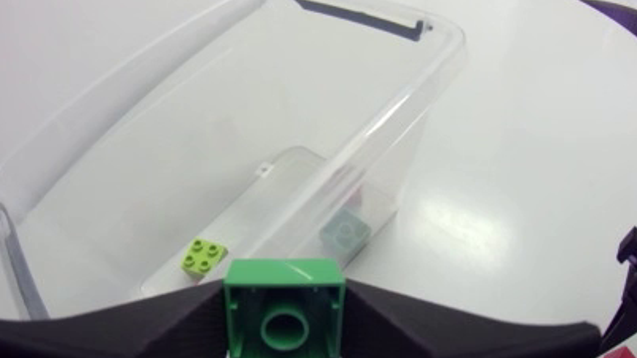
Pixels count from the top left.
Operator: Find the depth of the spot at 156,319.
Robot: Looks like 5.6cm.
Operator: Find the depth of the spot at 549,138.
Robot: Looks like 36.8cm.
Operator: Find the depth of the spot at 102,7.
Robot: Looks like 38.3cm.
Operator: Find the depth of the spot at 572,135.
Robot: Looks like 36.9cm.
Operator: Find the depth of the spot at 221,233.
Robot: Looks like 33.1cm.
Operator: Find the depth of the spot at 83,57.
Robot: Looks like 38.9cm.
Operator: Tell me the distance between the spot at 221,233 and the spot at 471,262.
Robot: 23.2cm
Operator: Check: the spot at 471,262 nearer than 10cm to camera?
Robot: no
